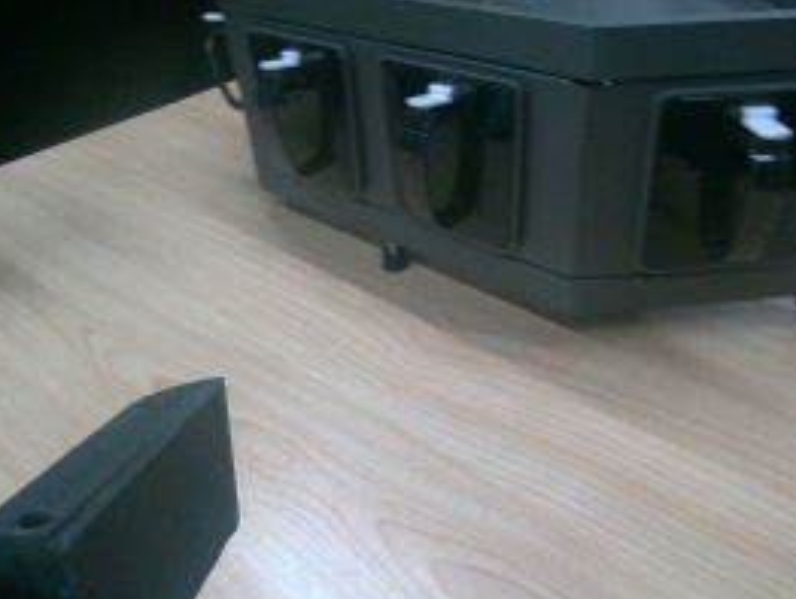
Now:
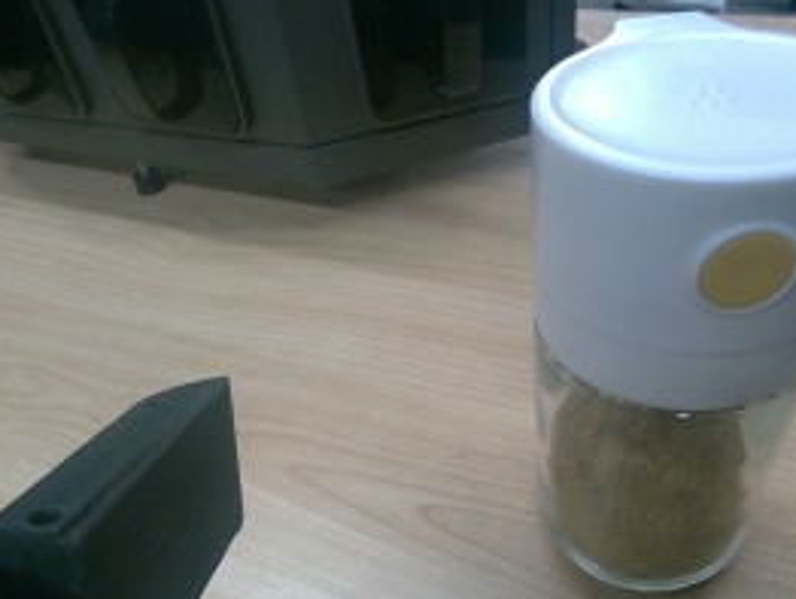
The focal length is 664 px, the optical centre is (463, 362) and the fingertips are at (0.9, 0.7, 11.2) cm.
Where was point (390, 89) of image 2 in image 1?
[661, 238]
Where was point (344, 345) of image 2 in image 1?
[577, 493]
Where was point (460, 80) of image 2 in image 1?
[743, 250]
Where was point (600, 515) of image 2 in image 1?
out of view
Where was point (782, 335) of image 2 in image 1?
out of view
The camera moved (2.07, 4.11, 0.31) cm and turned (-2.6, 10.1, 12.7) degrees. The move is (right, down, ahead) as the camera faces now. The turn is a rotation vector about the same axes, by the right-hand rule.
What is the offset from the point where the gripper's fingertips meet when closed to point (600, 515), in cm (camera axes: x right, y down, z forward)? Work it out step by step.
Same point in image 1: out of view, so can't triangulate
Depth by eye: about 17.1 cm
Right of the camera = (x - centre x) * depth / focal length = (600 - 463) * 17.1 / 664 = 3.5 cm
Down from the camera = (y - centre y) * depth / focal length = (515 - 362) * 17.1 / 664 = 3.9 cm
From the fingertips = (right, down, depth) - fingertips = (3.5, 3.9, 17.1) - (0.9, 0.7, 11.2) = (2.6, 3.2, 5.9) cm
If I closed now, would that point be between the fingertips? no
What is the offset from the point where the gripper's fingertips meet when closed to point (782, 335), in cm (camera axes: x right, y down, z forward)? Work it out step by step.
Same point in image 1: out of view, so can't triangulate
Depth by eye: about 12.1 cm
Right of the camera = (x - centre x) * depth / focal length = (782 - 463) * 12.1 / 664 = 5.8 cm
Down from the camera = (y - centre y) * depth / focal length = (335 - 362) * 12.1 / 664 = -0.5 cm
From the fingertips = (right, down, depth) - fingertips = (5.8, -0.5, 12.1) - (0.9, 0.7, 11.2) = (4.9, -1.2, 0.9) cm
If I closed now, would that point be between the fingertips? maybe
